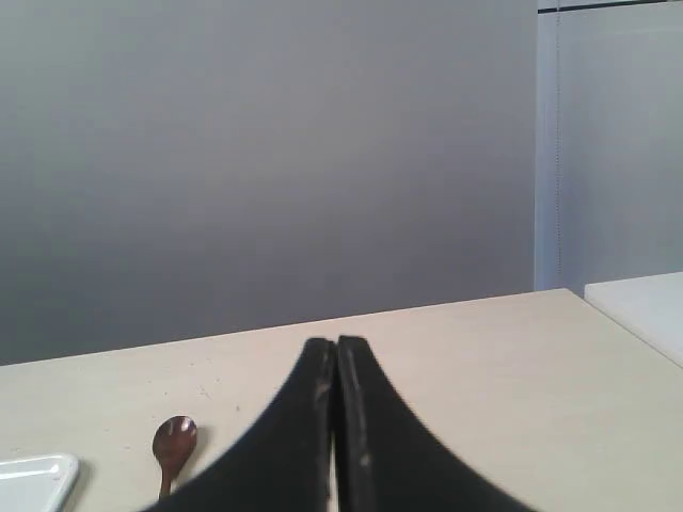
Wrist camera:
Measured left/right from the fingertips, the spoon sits 14.5 centimetres to the left.
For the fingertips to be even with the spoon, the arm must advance 28.0 centimetres.
